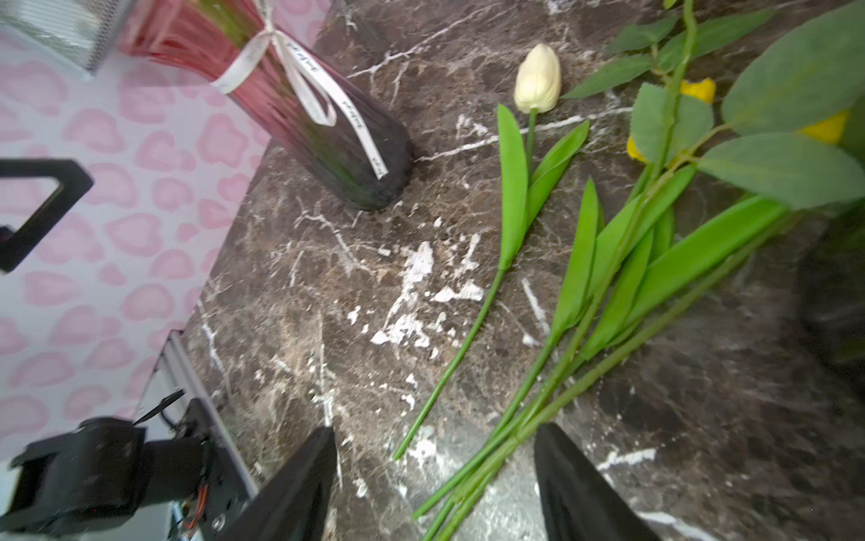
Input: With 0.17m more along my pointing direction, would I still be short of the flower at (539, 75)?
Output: Yes
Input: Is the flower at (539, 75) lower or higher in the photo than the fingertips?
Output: Higher
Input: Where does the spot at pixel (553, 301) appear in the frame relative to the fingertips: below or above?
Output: Above
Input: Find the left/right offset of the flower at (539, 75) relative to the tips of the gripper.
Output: 0.084m to the right
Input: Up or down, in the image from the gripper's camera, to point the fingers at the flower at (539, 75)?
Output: Up
